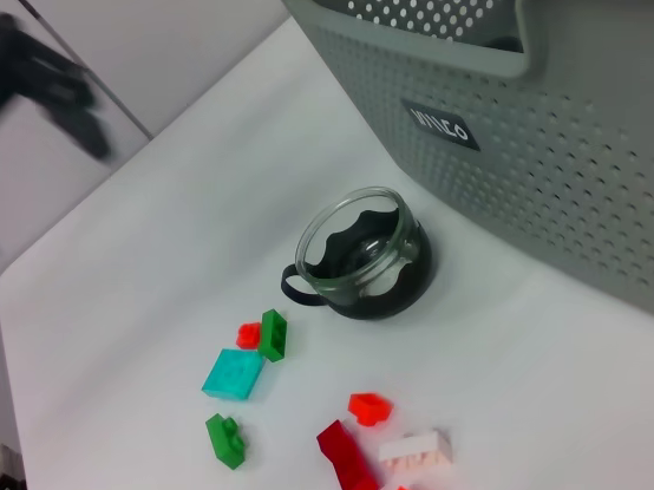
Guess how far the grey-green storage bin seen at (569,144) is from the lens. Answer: approx. 25.9 cm
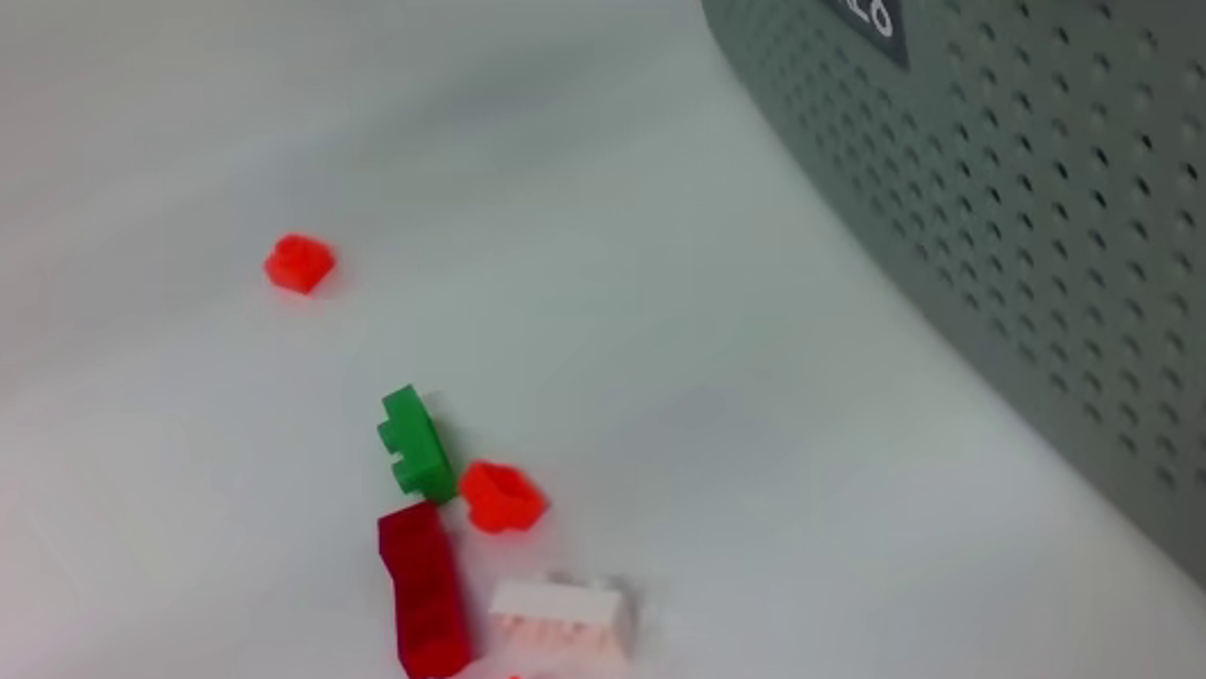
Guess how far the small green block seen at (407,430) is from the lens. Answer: approx. 36.5 cm
